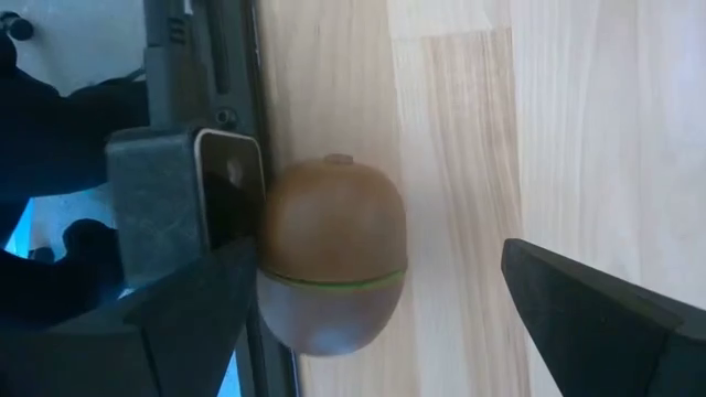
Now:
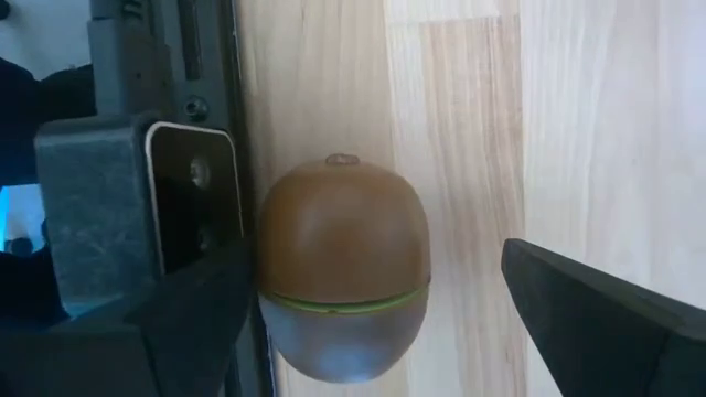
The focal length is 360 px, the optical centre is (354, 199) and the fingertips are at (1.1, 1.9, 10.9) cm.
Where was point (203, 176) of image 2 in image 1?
[236, 175]
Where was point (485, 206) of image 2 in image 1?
[485, 200]
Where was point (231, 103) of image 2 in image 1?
[256, 113]
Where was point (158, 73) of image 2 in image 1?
[197, 89]
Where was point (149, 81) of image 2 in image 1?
[190, 95]
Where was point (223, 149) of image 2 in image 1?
[251, 152]
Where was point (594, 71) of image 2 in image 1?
[580, 75]
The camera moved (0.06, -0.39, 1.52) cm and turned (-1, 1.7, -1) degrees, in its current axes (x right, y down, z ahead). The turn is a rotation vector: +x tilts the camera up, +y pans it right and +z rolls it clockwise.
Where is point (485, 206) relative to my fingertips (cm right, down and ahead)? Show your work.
Same point in image 1: (485, 200)
Lens distortion: small
Corrected for the turn = (485, 200) rotated by (1, -1.7, 1) degrees = (473, 196)
Shift in x = 473 - 485 = -12 px
Pixels from centre = 473 - 354 = 119 px
Depth = (focal length * move right - pixels from centre * move ahead) / shift = (360 * 0.06 - 119 * 1.52) / (-12) = (21.6 - 180.88) / (-12) = -159.28 / (-12) = 13.3 cm
Right of the camera = (x - centre x) * depth / focal length = (485 - 354) * 13.3 / 360 = 4.8 cm
Down from the camera = (y - centre y) * depth / focal length = (206 - 199) * 13.3 / 360 = 0.3 cm
Offset = (right, down, depth) - fingertips = (4.8, 0.3, 13.3) - (1.1, 1.9, 10.9) = (3.7, -1.6, 2.4) cm
If I closed now, would that point be between the fingertips? no
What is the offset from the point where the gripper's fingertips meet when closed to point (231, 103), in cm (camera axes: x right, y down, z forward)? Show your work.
Same point in image 1: (256, 113)
Lens distortion: small
Corrected for the turn = (256, 113) rotated by (1, -1.7, 1) degrees = (246, 104)
Shift in x = 246 - 231 = 15 px
Pixels from centre = 246 - 354 = -108 px
Depth = (focal length * move right - pixels from centre * move ahead) / shift = (360 * 0.06 - (-108) * 1.52) / 15 = (21.6 - (-164.16)) / 15 = 185.76 / 15 = 12.4 cm
Right of the camera = (x - centre x) * depth / focal length = (231 - 354) * 12.4 / 360 = -4.2 cm
Down from the camera = (y - centre y) * depth / focal length = (103 - 199) * 12.4 / 360 = -3.3 cm
Offset = (right, down, depth) - fingertips = (-4.2, -3.3, 12.4) - (1.1, 1.9, 10.9) = (-5.3, -5.2, 1.5) cm
If I closed now, would that point be between the fingertips? no
